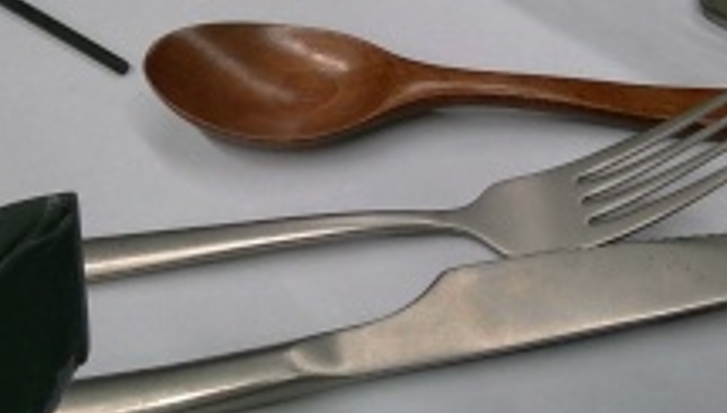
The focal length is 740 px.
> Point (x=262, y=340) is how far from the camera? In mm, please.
156
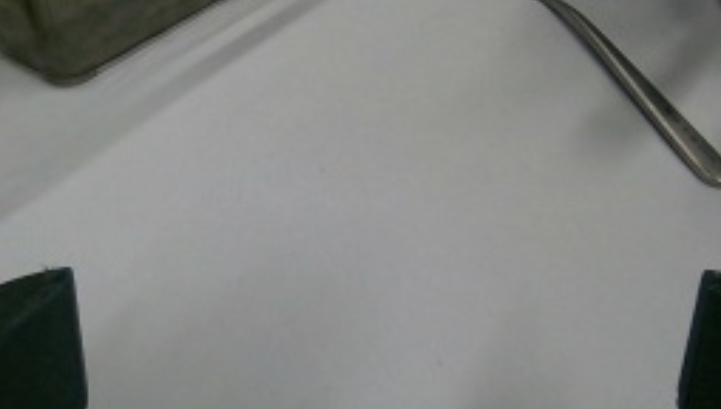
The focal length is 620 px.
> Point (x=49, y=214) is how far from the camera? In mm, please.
171
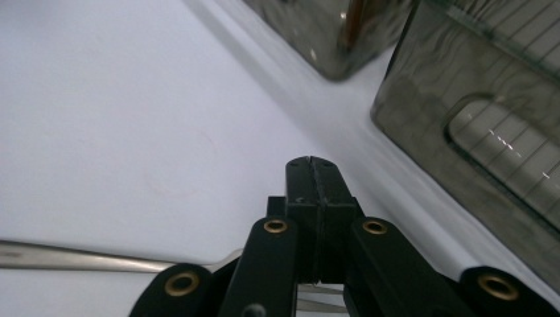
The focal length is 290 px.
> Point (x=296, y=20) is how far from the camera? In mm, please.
151
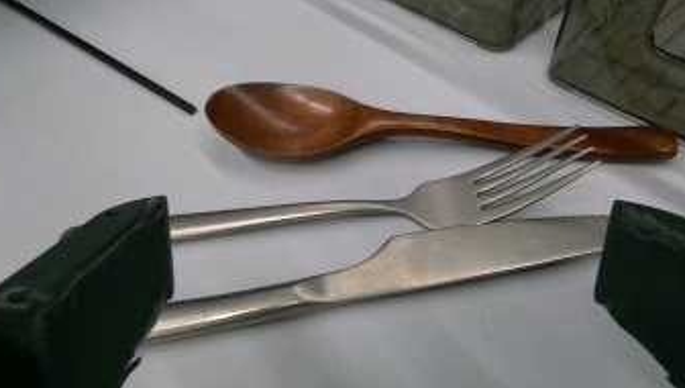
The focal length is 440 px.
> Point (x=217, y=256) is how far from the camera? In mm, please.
159
